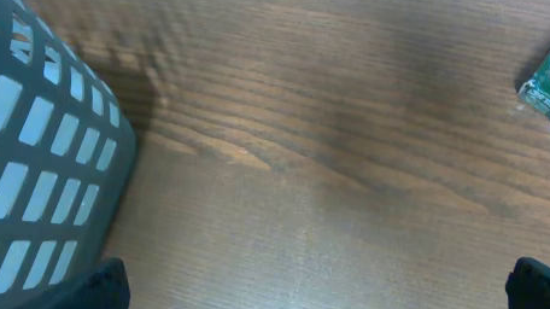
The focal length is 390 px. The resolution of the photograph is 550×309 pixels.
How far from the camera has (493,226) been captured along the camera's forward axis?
10.31 inches

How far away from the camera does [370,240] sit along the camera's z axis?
27.6 centimetres

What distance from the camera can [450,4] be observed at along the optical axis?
313mm

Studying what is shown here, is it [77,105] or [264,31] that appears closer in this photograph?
[77,105]

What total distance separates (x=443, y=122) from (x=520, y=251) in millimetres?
106

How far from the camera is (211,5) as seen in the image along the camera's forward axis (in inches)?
14.00

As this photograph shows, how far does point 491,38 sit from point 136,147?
0.990 feet

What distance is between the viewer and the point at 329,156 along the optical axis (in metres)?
0.30

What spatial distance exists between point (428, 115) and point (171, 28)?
234 mm

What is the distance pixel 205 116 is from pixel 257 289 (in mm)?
141

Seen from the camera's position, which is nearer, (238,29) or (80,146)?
(80,146)

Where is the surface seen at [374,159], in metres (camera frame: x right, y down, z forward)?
(0.076, 0.004, 0.291)

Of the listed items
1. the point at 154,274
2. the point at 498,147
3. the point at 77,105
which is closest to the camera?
the point at 77,105

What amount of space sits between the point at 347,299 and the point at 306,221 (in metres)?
0.06

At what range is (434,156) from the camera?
0.28 m

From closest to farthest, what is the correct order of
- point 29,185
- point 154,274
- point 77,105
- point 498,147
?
point 29,185
point 77,105
point 498,147
point 154,274

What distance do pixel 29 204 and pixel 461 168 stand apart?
27.0 cm

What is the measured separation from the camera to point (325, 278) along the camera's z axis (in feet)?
0.90

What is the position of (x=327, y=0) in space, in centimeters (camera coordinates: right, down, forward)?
(4.6, -13.4, 33.5)

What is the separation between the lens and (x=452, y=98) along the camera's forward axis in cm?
29.1

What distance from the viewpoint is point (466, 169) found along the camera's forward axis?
27.6cm

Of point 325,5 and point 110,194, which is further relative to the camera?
point 325,5

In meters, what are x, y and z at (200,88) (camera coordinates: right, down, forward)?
(-0.061, -0.055, 0.334)
